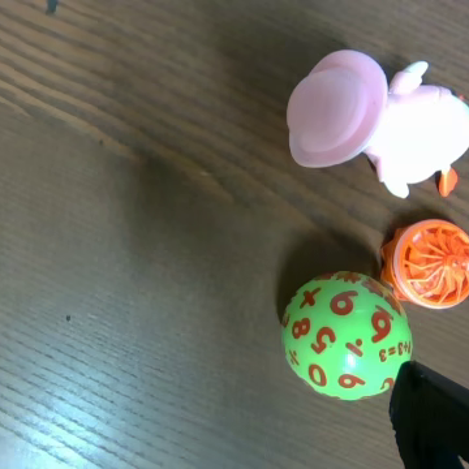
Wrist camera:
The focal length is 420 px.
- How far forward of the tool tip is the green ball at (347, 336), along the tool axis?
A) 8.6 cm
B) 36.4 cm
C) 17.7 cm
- A
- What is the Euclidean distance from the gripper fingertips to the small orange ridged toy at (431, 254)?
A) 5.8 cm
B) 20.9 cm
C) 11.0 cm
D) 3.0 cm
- B
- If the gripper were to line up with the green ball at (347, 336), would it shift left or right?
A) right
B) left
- A
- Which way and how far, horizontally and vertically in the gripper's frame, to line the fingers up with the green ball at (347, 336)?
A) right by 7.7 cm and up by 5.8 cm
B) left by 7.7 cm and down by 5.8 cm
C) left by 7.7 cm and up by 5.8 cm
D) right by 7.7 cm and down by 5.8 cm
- D
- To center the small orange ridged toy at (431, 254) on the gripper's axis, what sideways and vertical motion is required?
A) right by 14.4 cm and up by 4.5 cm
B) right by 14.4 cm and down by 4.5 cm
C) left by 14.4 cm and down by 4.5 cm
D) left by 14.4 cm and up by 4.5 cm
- B
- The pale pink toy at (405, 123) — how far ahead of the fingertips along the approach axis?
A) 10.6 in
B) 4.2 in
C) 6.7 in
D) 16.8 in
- C
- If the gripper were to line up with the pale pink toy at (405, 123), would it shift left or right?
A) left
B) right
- B
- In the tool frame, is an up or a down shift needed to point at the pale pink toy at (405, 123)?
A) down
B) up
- B
